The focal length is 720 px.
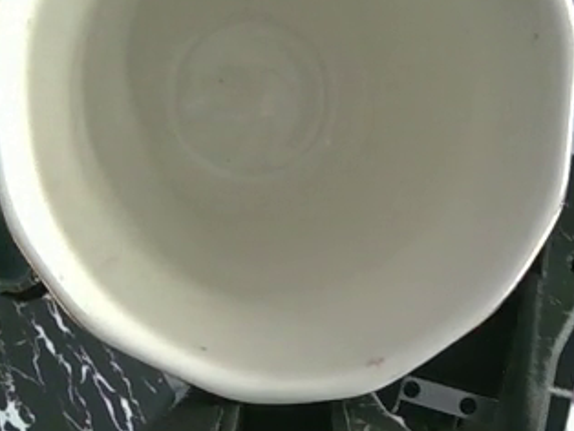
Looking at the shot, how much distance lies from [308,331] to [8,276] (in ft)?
1.319

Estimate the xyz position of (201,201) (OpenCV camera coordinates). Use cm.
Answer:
(-1.5, -0.2, 13.0)

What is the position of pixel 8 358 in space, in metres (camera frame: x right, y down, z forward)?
(-0.222, 0.114, 0.561)

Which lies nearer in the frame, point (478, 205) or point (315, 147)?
point (478, 205)

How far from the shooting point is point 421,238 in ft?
0.387

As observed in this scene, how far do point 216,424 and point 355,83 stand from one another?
66 mm

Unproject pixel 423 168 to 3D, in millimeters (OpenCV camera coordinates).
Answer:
(23, -8, 122)

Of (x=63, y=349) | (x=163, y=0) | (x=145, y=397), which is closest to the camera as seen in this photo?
(x=163, y=0)

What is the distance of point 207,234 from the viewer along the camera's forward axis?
0.127m

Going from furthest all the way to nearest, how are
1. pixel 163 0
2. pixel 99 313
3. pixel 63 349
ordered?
pixel 63 349 > pixel 163 0 > pixel 99 313

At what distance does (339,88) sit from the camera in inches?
5.21

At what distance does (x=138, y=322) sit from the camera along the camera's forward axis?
0.104 meters

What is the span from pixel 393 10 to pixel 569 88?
33 millimetres

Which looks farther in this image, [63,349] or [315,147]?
[63,349]

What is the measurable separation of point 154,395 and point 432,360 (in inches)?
21.69

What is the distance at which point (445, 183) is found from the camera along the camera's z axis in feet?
0.388

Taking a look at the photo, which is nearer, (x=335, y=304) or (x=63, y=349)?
(x=335, y=304)

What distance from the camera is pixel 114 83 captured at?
11.9cm

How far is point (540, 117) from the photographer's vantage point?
0.105 meters

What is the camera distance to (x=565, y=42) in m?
0.100

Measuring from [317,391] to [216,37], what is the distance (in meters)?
0.066

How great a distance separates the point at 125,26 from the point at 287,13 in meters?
0.029

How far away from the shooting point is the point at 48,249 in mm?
97
